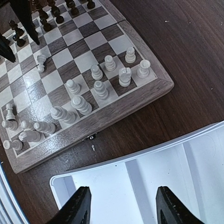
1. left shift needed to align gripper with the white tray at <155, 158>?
No
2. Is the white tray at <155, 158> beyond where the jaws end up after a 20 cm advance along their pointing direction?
No
